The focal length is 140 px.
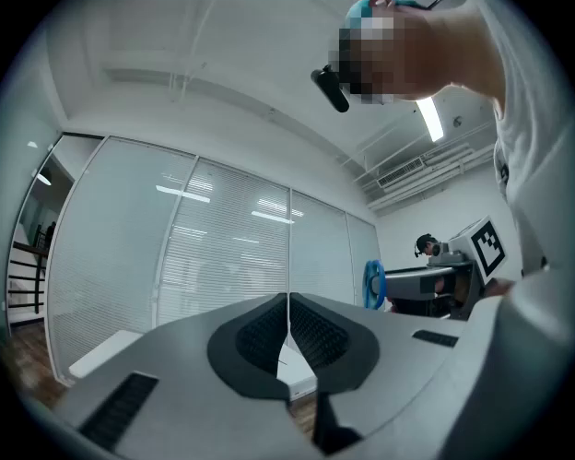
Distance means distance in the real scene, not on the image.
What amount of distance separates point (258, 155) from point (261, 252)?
1.169 metres

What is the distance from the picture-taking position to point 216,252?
1.048 metres

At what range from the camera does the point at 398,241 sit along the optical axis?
2.472 metres

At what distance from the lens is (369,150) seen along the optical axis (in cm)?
222.1

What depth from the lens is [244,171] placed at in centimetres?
137.4

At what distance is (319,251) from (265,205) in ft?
2.744

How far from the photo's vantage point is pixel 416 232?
222.6 centimetres

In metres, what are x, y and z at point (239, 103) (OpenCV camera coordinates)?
(-0.742, -1.925, 1.618)

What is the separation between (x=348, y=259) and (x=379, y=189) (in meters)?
2.268

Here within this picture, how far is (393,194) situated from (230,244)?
120.64 inches

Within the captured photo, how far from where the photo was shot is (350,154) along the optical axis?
231.2cm

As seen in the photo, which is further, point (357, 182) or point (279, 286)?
point (357, 182)

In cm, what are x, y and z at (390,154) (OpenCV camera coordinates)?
(207.7, -153.3, 222.2)

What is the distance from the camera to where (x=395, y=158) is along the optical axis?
2.276 m

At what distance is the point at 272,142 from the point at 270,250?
59.66 inches

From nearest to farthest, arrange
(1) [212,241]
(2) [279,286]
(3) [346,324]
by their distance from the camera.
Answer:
(3) [346,324] < (1) [212,241] < (2) [279,286]

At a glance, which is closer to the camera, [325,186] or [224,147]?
[224,147]

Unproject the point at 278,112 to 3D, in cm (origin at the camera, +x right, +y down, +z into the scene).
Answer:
(-14.3, -187.3, 180.9)

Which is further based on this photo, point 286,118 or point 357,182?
point 357,182

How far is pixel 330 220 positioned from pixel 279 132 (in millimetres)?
1619

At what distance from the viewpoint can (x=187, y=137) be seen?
3.612 feet

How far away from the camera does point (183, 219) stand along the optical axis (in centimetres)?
96.5

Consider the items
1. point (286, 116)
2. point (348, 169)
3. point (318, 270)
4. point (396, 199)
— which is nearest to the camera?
point (318, 270)
